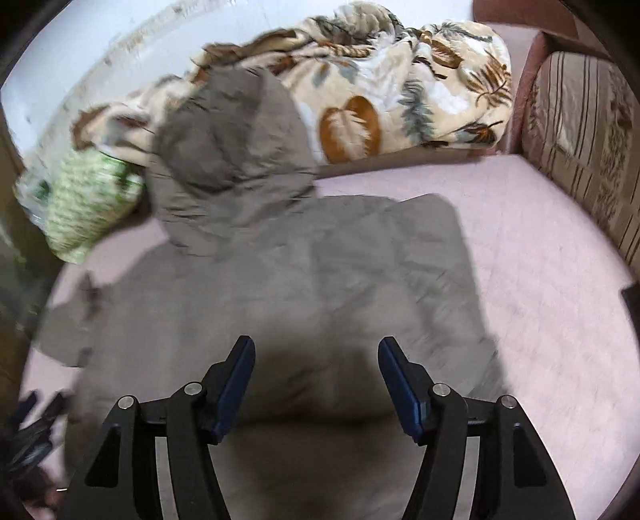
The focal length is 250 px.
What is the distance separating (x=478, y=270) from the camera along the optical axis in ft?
0.722

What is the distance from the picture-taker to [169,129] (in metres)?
0.296

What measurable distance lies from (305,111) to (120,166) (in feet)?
1.268

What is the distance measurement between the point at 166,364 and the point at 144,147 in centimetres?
41.8

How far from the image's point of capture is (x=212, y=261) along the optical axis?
28.5cm

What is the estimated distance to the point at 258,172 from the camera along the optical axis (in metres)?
0.295

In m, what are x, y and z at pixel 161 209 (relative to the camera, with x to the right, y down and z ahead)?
(-0.258, -0.110, 0.341)

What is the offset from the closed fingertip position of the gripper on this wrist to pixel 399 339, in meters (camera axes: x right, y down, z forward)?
(0.054, 0.006, 0.023)

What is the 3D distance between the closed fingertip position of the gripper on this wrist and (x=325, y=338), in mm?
41

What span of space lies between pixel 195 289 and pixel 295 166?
7.59 inches

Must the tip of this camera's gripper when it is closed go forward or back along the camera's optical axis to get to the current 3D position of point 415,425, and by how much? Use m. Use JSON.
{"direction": "back", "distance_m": 0.068}

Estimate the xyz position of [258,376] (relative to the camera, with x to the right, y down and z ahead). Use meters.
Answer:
(-0.040, 0.070, 0.158)

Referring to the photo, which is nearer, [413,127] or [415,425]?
[415,425]

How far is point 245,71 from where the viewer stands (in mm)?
245

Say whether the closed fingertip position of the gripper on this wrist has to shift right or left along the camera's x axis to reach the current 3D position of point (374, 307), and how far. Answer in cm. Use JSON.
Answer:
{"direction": "right", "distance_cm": 4.0}

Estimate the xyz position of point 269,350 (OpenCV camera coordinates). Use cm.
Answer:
(-3.4, 5.3, 16.9)

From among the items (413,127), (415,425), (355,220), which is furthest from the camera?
(413,127)

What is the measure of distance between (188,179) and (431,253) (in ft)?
1.226

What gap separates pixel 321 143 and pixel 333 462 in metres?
0.420

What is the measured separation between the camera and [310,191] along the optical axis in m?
0.314

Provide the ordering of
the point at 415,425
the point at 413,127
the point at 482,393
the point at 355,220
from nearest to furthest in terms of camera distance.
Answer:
the point at 415,425 → the point at 482,393 → the point at 355,220 → the point at 413,127

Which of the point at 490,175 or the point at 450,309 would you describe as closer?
the point at 450,309

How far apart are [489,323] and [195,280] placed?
304 millimetres

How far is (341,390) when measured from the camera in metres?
0.146

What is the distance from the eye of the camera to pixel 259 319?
18.6 centimetres

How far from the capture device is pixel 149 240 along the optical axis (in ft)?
1.469

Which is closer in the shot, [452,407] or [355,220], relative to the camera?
[452,407]
